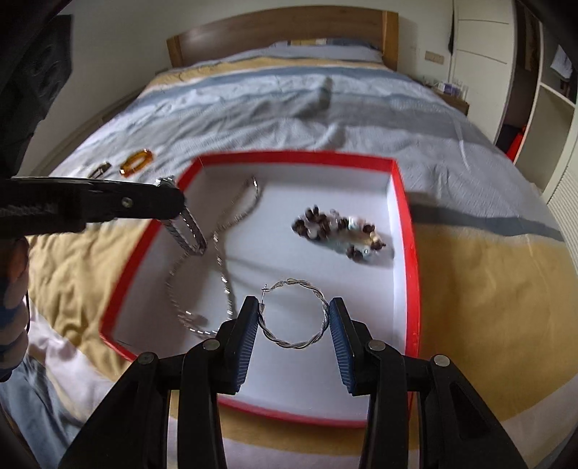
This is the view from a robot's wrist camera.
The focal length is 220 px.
Q: Estimate the camera's range to pixel (200, 106). A rough figure will do. Write numbers in words.
A: Four hundred ninety-seven millimetres
Q: Looking at this photo, would you say pixel (317, 290) is nearer to the camera than pixel (452, 377)? (yes/no)
A: No
Q: Tell which is farther away: pixel (323, 393) or pixel (302, 67).
A: Pixel (302, 67)
